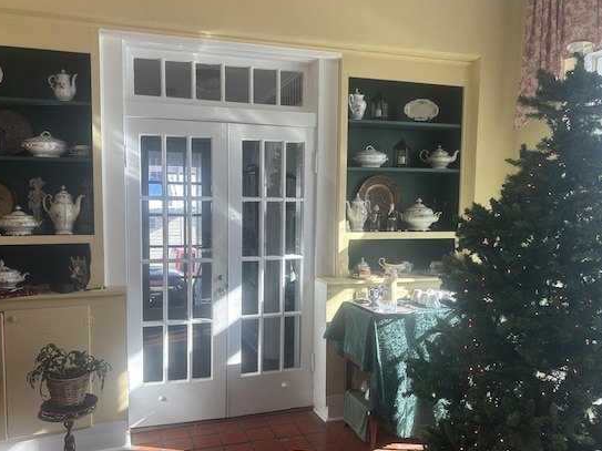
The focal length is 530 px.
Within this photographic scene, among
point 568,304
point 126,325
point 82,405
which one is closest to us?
point 568,304

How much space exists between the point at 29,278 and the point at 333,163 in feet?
7.05

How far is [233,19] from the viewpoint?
11.0 ft

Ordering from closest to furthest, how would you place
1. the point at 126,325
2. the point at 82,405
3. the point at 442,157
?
1. the point at 82,405
2. the point at 126,325
3. the point at 442,157

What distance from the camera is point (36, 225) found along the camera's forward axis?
10.2 feet

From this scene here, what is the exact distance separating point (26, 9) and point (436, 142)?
9.67 ft

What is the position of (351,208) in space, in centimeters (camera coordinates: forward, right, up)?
(383, 37, 12)

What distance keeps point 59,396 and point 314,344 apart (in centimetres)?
177

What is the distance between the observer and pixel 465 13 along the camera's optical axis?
3.89m

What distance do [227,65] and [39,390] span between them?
2349mm

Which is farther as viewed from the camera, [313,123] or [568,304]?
[313,123]

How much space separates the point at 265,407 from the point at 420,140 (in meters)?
2.34

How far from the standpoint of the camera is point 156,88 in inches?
136

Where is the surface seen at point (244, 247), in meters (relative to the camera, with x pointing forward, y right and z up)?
(3.67, -0.39, -0.15)

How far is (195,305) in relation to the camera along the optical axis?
357 cm

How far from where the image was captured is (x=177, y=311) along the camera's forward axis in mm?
3533

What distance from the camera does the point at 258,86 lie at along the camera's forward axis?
3699mm

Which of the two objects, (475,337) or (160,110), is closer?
(475,337)

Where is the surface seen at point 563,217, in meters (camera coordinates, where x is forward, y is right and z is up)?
(1.78, 0.87, 0.03)

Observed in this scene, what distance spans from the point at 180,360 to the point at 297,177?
1505 millimetres

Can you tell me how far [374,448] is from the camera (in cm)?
321

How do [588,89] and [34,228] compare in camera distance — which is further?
[34,228]

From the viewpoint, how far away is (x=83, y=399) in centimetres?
274
